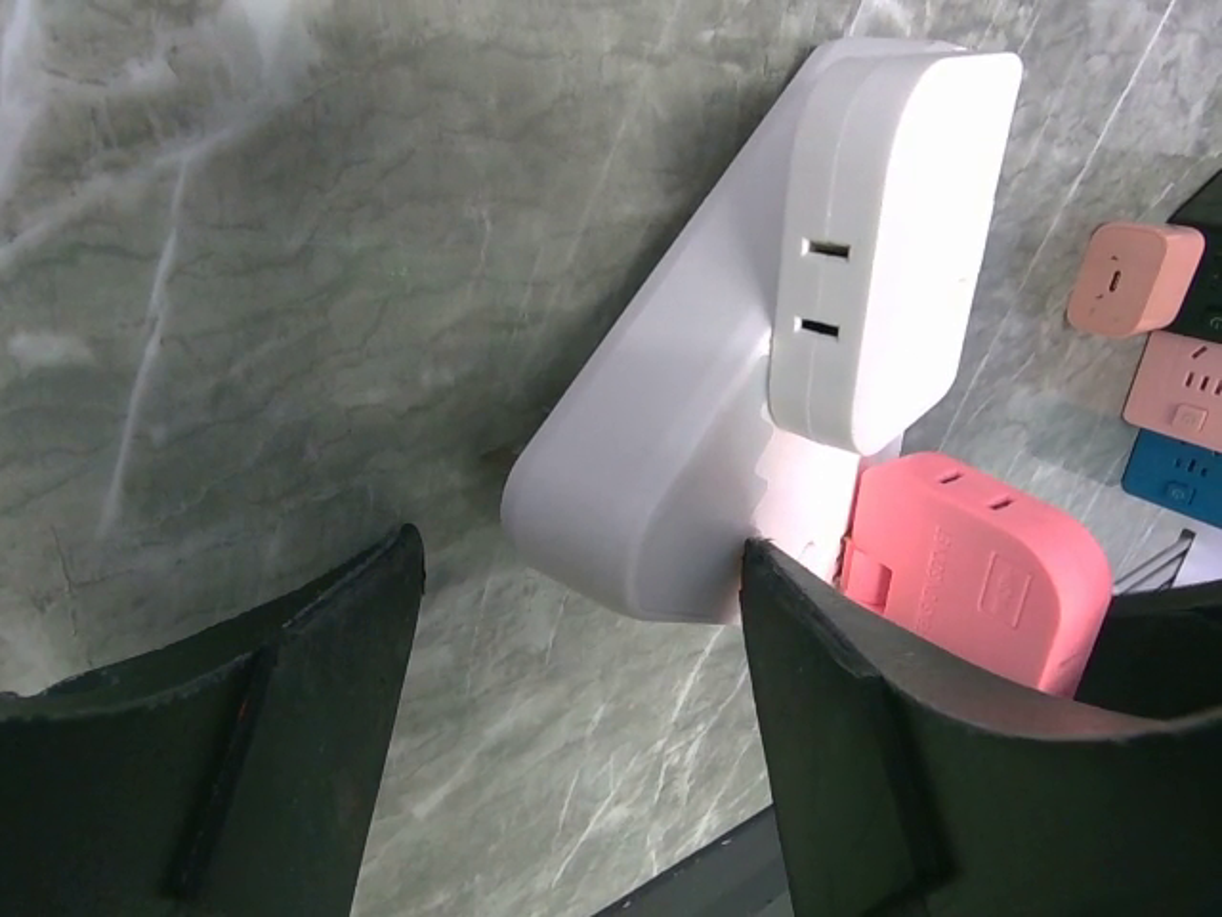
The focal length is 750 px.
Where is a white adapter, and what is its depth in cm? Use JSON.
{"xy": [902, 134], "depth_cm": 10.3}
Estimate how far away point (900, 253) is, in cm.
11.3
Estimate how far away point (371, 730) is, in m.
0.120
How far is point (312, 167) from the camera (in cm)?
11.5
